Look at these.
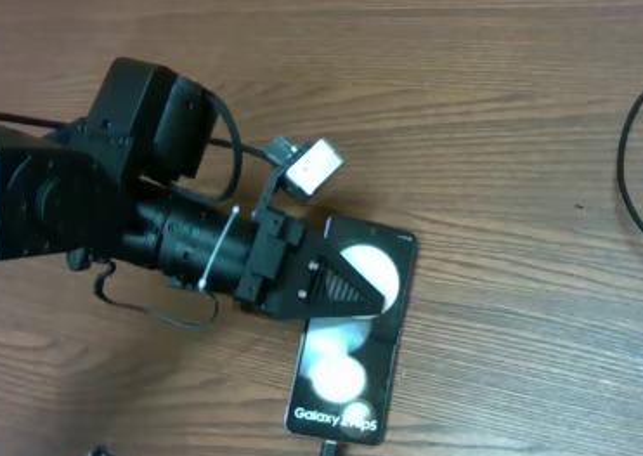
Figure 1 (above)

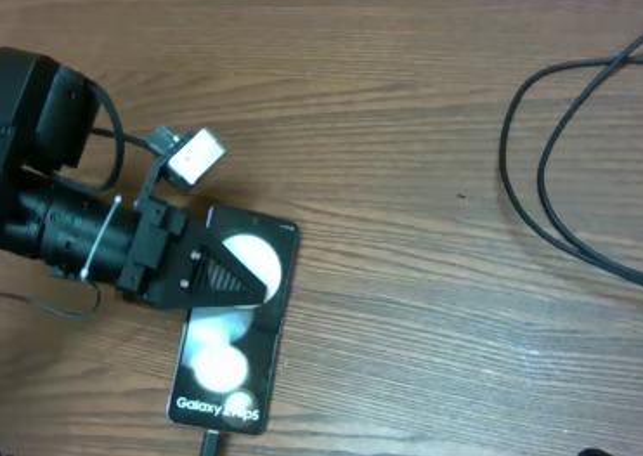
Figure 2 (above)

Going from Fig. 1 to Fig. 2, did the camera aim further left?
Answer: No.
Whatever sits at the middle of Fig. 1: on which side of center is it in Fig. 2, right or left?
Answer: Left.
